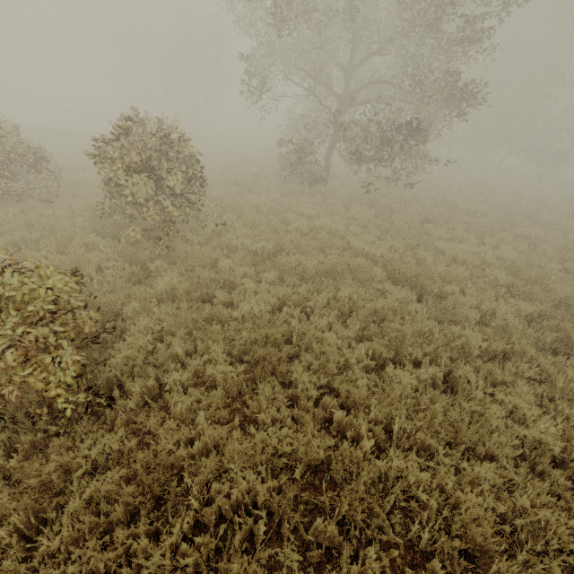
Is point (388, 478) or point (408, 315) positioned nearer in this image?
point (388, 478)

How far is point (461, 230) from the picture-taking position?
10.4 metres

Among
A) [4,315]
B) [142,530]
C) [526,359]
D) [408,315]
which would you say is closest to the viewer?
[142,530]

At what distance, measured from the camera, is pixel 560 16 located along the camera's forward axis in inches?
870

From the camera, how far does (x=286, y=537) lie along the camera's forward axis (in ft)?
9.12

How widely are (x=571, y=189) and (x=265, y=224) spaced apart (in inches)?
1114

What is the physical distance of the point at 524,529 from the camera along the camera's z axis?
116 inches

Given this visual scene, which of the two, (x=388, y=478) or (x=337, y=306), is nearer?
(x=388, y=478)

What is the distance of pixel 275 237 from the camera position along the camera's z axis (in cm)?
805

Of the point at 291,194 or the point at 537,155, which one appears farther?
the point at 537,155

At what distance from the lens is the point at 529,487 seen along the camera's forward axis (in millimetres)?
3324

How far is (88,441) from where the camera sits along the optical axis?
3.11 m

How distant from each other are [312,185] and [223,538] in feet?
45.8

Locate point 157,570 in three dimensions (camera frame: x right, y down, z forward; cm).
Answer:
(-114, 250, 253)

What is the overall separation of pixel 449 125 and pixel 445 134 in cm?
1877

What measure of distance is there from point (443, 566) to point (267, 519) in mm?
1838

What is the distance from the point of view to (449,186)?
1906 centimetres

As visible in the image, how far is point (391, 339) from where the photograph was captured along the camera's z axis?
5035 millimetres

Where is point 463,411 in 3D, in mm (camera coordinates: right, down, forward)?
(2595, 1829, 4227)

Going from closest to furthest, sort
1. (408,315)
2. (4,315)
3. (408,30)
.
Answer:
(4,315) < (408,315) < (408,30)

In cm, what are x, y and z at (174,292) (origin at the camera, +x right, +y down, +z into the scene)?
(-233, 12, 595)

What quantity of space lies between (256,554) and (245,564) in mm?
423

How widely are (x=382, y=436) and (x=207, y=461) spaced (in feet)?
7.20
